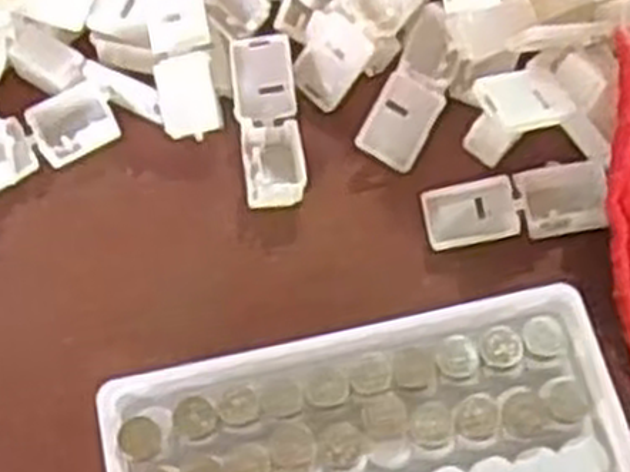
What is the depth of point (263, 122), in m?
0.354
